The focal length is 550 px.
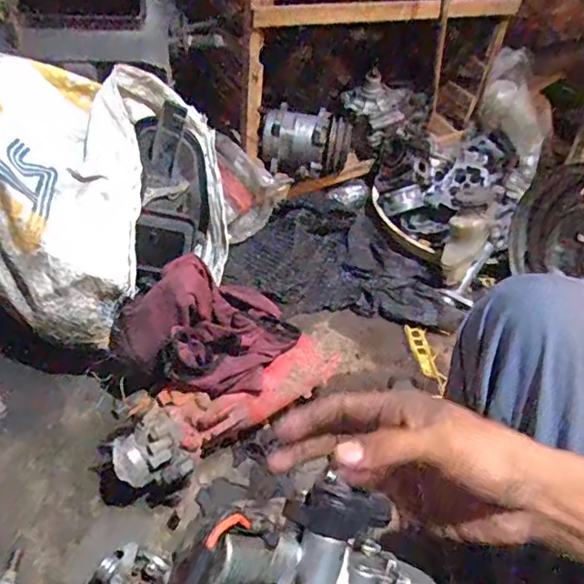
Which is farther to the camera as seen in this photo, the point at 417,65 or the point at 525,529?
the point at 417,65

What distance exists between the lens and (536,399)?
15.48 inches

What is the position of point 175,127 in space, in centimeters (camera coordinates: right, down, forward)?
(-18.9, -26.5, 89.0)

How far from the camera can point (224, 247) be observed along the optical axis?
96.2cm

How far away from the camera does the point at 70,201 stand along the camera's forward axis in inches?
30.83

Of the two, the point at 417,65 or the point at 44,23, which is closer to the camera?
the point at 44,23

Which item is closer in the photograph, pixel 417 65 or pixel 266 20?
pixel 266 20

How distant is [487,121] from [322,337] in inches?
26.27

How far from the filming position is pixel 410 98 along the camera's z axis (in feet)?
4.100

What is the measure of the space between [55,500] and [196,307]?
0.331 meters

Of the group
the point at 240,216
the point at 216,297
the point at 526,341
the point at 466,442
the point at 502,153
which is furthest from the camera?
the point at 502,153

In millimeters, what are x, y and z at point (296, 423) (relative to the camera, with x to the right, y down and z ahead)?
(3, 82, 344)

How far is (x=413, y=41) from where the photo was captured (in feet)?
3.595

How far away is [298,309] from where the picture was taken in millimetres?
1021

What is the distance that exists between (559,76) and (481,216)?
1.476 ft

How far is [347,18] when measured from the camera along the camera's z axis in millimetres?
1017

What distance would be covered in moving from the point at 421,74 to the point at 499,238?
15.41 inches

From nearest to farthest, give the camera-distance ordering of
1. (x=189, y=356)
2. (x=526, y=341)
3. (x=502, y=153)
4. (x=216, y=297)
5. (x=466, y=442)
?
1. (x=466, y=442)
2. (x=526, y=341)
3. (x=189, y=356)
4. (x=216, y=297)
5. (x=502, y=153)

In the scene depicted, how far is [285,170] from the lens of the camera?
1.162m

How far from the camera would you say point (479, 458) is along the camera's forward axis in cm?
29.9

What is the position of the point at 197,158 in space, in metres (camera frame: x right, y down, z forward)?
(-0.156, -0.221, 0.915)

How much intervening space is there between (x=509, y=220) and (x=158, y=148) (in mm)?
693

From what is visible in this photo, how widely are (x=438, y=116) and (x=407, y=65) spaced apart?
17.4 cm
